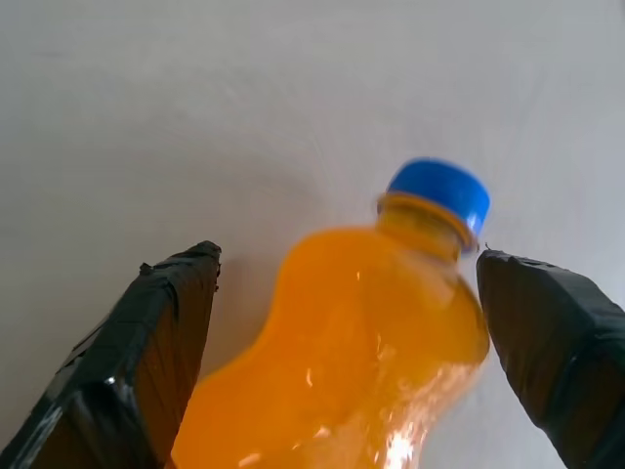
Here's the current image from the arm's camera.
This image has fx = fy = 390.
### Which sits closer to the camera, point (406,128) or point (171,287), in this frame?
point (171,287)

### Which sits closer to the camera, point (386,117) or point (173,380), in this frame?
point (173,380)

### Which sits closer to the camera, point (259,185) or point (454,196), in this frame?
point (454,196)

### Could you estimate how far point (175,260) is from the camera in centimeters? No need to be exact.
8

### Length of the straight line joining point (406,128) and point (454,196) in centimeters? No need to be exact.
6

